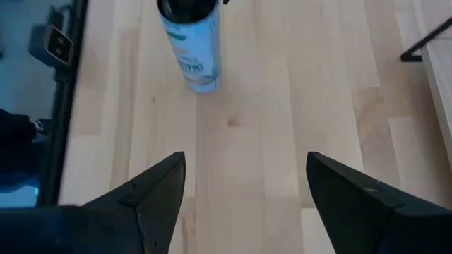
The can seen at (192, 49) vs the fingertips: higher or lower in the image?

Higher

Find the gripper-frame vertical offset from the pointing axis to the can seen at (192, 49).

4.8 cm up

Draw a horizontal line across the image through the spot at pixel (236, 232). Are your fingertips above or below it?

Above

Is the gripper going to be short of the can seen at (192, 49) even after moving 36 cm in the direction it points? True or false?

False

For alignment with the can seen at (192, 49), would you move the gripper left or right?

Left

